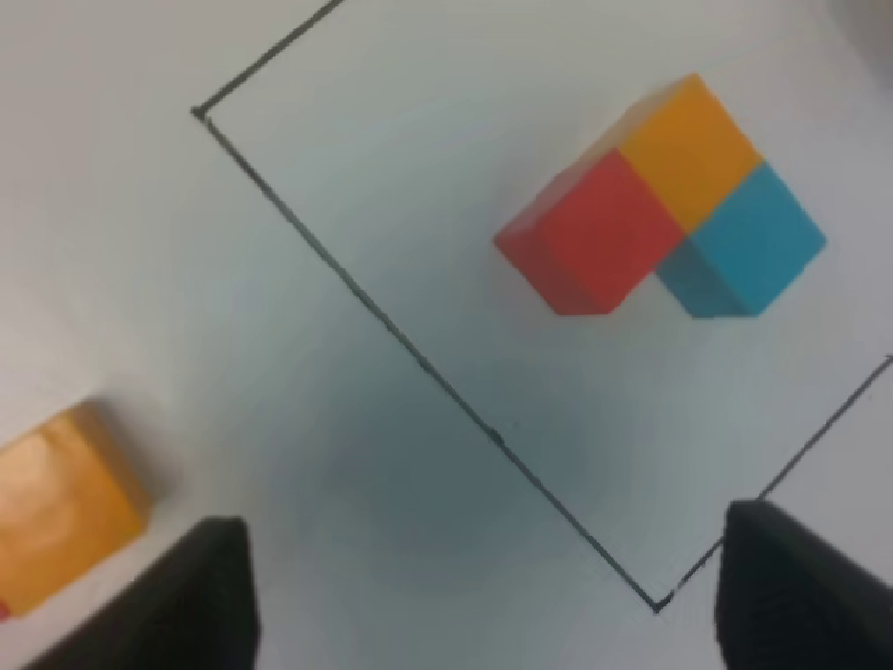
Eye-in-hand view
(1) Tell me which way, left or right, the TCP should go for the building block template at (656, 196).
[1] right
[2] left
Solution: [1]
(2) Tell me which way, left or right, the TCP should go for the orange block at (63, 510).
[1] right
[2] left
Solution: [2]
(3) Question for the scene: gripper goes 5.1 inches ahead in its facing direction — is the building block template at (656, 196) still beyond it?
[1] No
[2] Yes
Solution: [2]
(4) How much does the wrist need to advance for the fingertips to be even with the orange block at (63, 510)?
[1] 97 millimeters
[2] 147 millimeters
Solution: [1]
